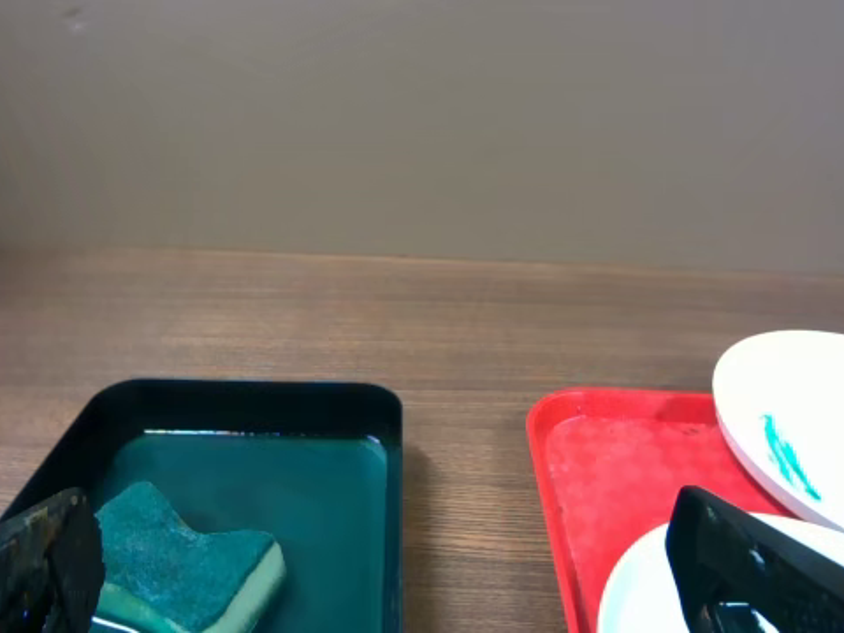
I'm trying to figure out which is farther from the gripper's fingertips, the white plate at (832,398) or the green sponge at (192,582). Which is it?
white plate

Along the camera's depth axis, is the green sponge at (192,582) farther or closer than the black tray at (180,407)?
closer

Answer left or right: which side of the hand is the black tray at (180,407) on in the photo?
left

In the image, is the green sponge at (192,582) down or up with respect to the black tray at (180,407)?
down

